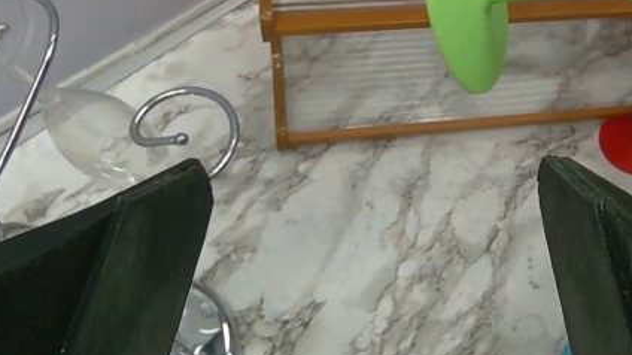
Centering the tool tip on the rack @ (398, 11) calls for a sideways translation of 0.3 inches to the right.
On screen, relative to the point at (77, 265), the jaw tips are higher.
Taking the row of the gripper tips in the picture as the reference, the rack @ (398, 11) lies above it.
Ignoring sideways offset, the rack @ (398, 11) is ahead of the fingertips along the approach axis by 12.1 inches.
